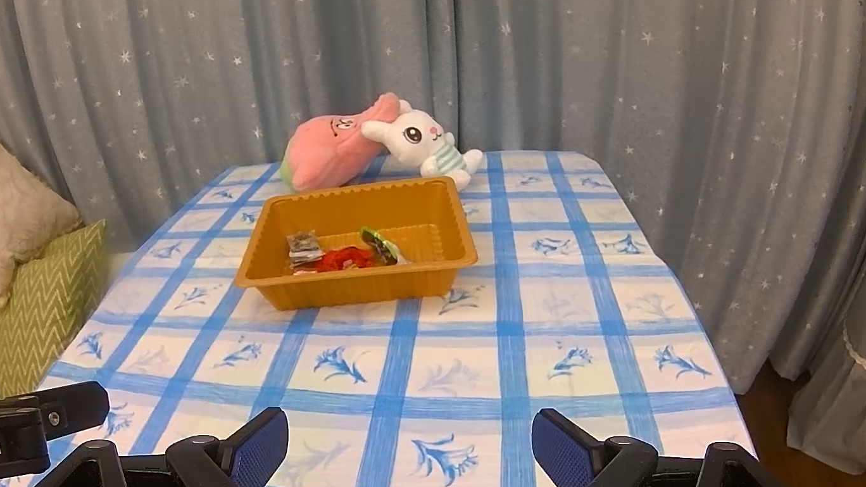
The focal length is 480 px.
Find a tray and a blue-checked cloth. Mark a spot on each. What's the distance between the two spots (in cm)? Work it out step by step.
Tray: pixel (420, 213), depth ≈ 67.3 cm
Blue-checked cloth: pixel (409, 405), depth ≈ 43.4 cm
Offset in the image plane ≈ 22.3 cm
Depth offset = 67.3 - 43.4 = 23.9 cm
Distance = √(offset in the image plane² + depth offset²) = √(22.3² + 23.9²) = 32.7 cm
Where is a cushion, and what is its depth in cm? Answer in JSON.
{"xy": [54, 294], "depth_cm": 87.2}
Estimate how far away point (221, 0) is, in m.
0.803
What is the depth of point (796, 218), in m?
0.895
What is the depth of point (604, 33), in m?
0.801
